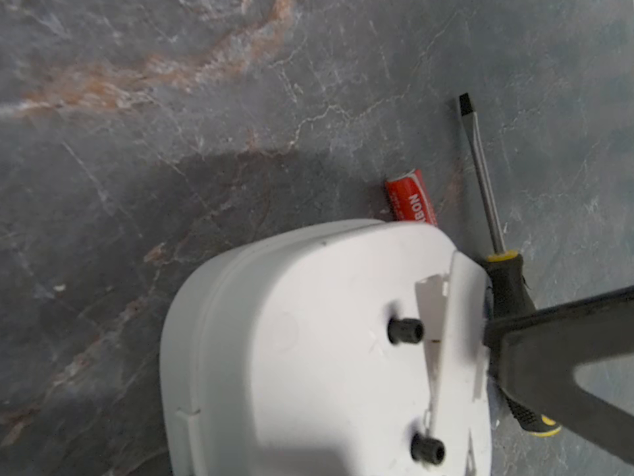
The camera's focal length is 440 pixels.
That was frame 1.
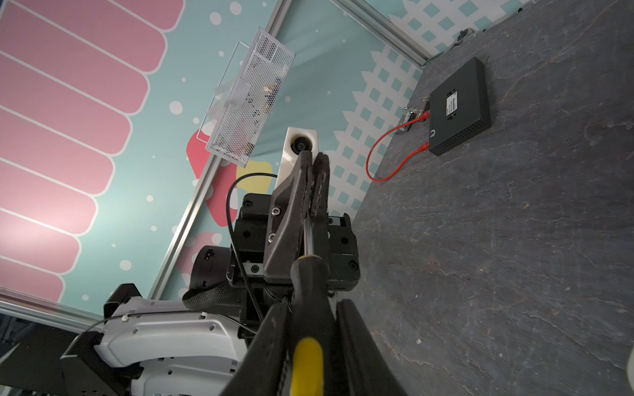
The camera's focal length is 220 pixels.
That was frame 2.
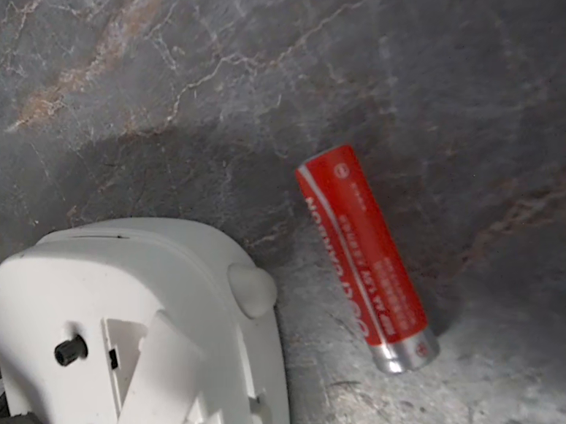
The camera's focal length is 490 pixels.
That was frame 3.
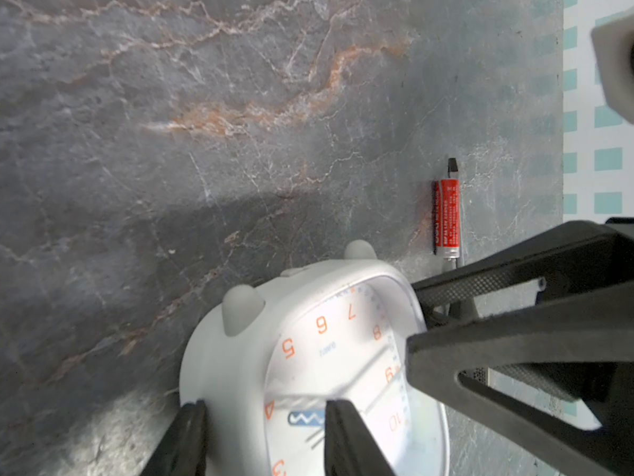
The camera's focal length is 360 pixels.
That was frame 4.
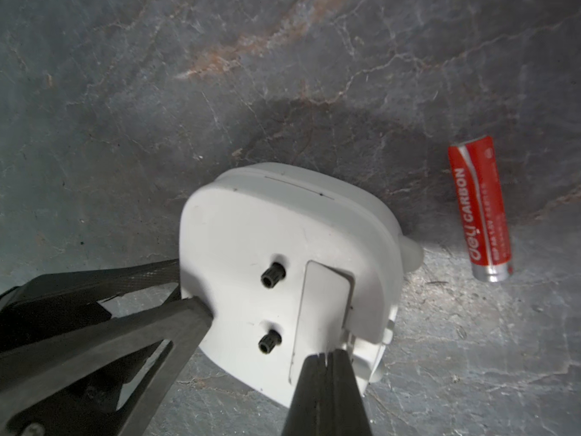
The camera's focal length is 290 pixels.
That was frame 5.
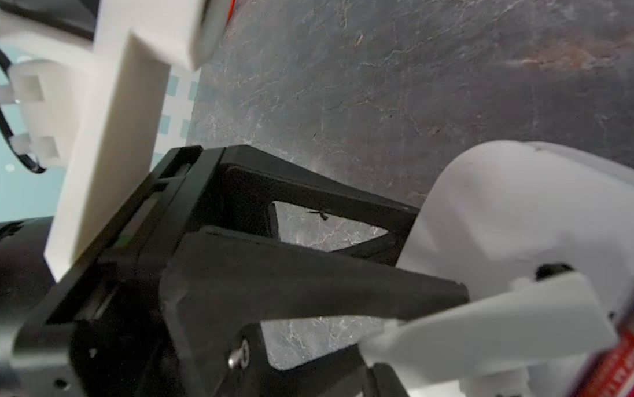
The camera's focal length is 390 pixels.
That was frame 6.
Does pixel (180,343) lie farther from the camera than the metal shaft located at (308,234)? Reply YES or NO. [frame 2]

YES

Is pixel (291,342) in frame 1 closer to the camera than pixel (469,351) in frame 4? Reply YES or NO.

YES

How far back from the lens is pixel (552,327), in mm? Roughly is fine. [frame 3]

approx. 114 millimetres

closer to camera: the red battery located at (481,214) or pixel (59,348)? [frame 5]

the red battery located at (481,214)

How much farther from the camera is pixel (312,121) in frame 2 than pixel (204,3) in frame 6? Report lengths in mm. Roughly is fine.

555 millimetres

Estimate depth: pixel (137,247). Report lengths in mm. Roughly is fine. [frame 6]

approx. 101 millimetres

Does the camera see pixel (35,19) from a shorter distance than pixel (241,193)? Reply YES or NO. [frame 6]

YES

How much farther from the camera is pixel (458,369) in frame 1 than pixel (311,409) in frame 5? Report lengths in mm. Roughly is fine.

58 millimetres

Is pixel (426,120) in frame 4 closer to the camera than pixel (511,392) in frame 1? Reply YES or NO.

NO

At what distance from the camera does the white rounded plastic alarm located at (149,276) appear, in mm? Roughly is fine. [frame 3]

approx. 116 millimetres

